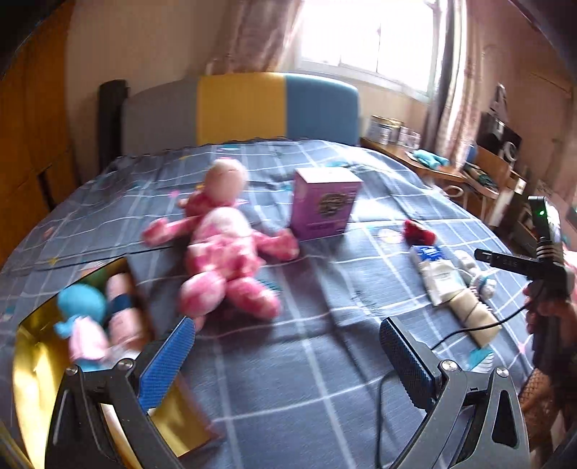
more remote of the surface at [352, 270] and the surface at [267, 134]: The surface at [267, 134]
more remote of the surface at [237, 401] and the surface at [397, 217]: The surface at [397, 217]
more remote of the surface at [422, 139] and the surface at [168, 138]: The surface at [422, 139]
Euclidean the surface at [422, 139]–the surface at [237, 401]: 1.851 meters
